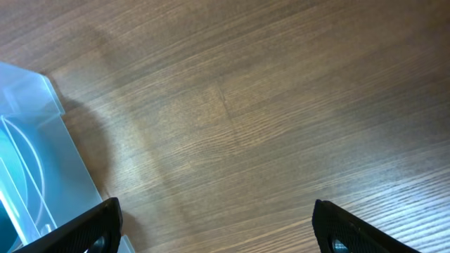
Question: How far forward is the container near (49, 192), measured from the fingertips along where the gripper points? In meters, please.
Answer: 0.137 m

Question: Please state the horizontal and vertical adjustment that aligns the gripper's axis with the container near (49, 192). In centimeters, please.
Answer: left by 20.6 cm / down by 11.2 cm

